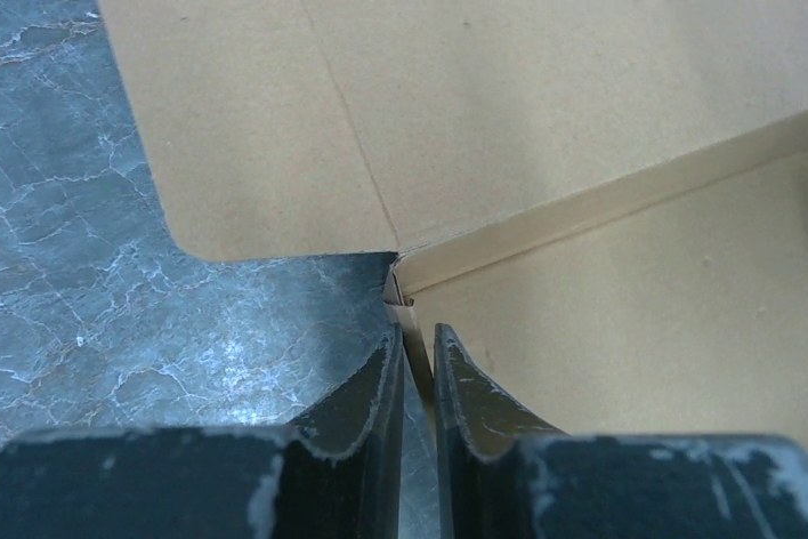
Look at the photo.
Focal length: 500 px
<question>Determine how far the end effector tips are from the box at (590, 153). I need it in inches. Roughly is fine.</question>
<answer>My estimate: 4 in.</answer>
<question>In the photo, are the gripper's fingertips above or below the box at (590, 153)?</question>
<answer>In the photo, the gripper's fingertips are below the box at (590, 153).</answer>
